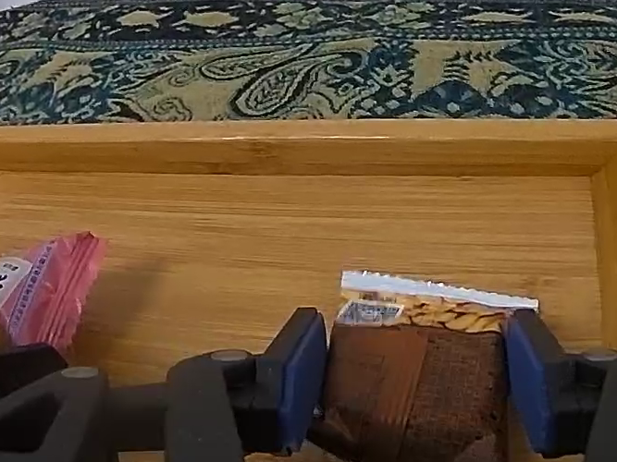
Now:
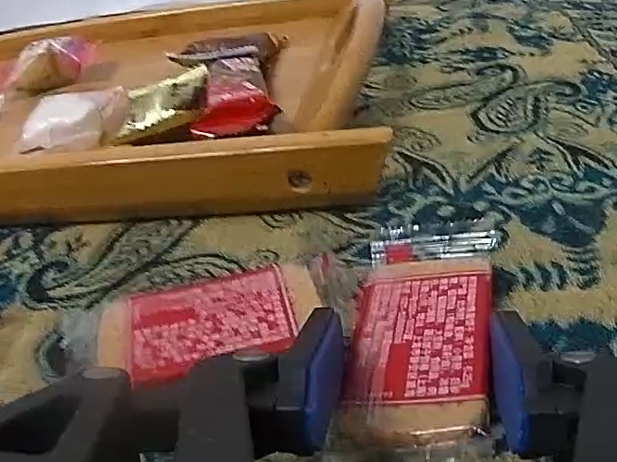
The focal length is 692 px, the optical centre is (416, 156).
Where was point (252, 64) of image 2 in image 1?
out of view
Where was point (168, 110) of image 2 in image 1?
out of view
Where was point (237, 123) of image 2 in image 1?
out of view
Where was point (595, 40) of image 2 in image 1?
out of view
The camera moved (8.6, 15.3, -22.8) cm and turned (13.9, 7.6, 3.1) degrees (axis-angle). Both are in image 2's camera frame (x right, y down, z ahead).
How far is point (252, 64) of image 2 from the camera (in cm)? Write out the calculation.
In image 1: out of view, so can't triangulate
Estimated depth: about 32.3 cm
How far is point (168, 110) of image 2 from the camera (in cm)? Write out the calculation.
In image 1: out of view, so can't triangulate
Estimated depth: about 28.2 cm
